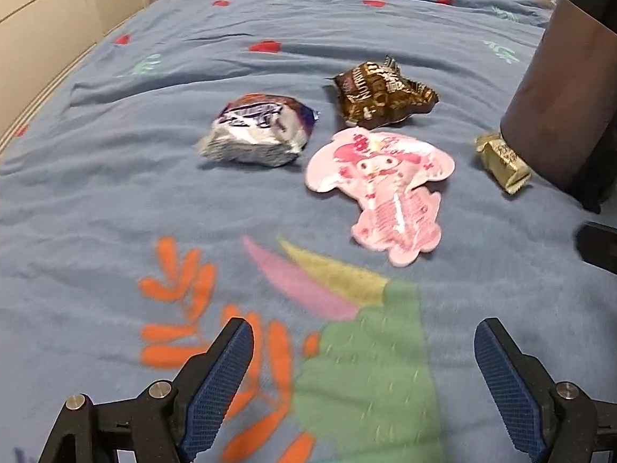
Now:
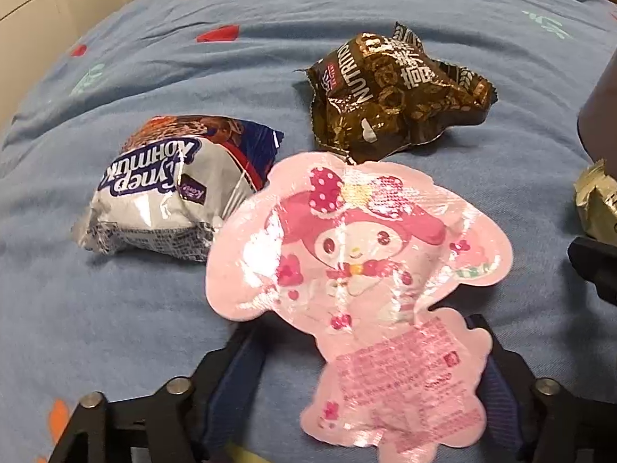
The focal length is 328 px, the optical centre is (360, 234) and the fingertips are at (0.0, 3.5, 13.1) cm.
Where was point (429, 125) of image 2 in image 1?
[399, 112]
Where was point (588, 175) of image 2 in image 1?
[484, 137]
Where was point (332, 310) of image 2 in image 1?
[365, 191]
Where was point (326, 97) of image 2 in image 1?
[345, 94]
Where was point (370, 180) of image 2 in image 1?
[382, 139]
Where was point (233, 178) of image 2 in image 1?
[297, 127]
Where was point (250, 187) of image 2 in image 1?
[304, 133]
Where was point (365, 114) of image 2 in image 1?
[366, 104]
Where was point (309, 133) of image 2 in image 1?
[336, 113]
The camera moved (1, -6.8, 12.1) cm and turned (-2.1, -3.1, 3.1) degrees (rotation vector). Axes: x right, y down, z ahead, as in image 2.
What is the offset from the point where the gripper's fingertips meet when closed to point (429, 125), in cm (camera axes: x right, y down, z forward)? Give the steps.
Match in image 1: (399, 112)
Lens distortion: too large to triangulate
Estimated depth ≈ 14.0 cm
Right of the camera ≈ 3.1 cm
Down from the camera ≈ -4.9 cm
From the fingertips = (right, down, depth) - fingertips = (3.1, -4.9, 14.0) - (0.0, 3.5, 13.1) = (3.1, -8.4, 0.9) cm
Between the fingers? no
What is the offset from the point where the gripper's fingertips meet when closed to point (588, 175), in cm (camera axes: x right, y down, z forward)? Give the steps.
Match in image 1: (484, 137)
Lens distortion: too large to triangulate
Estimated depth ≈ 11.5 cm
Right of the camera ≈ 9.9 cm
Down from the camera ≈ -2.5 cm
From the fingertips = (right, down, depth) - fingertips = (9.9, -2.5, 11.5) - (0.0, 3.5, 13.1) = (9.9, -6.0, -1.6) cm
Between the fingers? no
